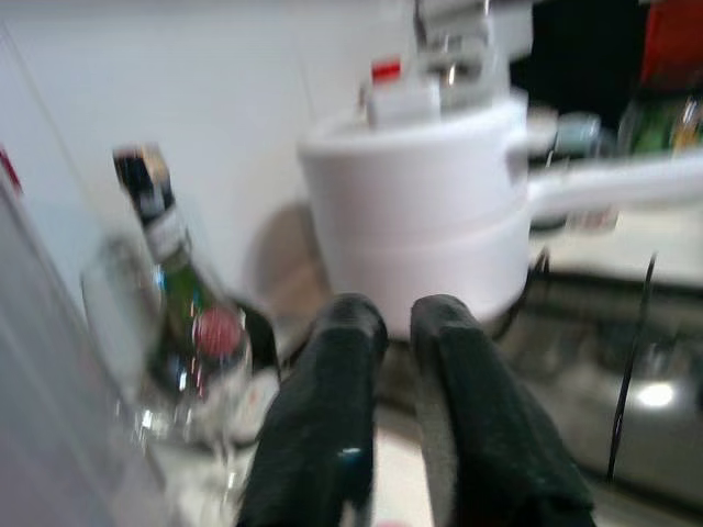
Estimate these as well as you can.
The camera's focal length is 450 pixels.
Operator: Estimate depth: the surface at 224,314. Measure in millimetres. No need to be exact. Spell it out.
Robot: three hundred twenty-five millimetres
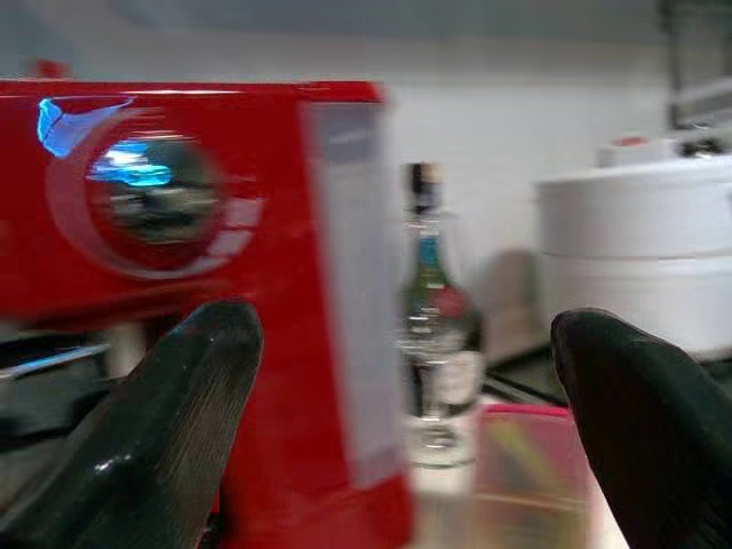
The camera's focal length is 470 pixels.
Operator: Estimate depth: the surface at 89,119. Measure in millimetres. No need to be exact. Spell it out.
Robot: one hundred seventy-six millimetres
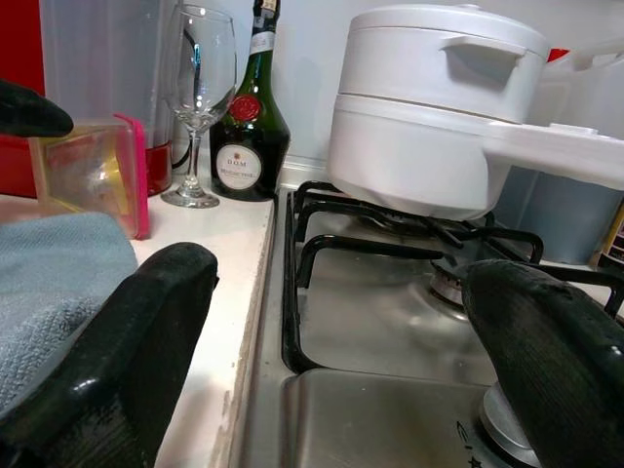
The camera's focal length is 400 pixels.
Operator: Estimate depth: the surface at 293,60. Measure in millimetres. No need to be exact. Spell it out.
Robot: five hundred seventy millimetres
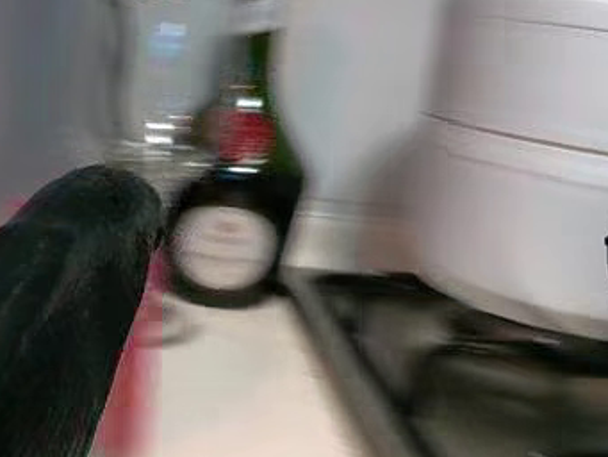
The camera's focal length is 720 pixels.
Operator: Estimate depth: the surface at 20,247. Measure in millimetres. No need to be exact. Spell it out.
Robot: seventy-one millimetres
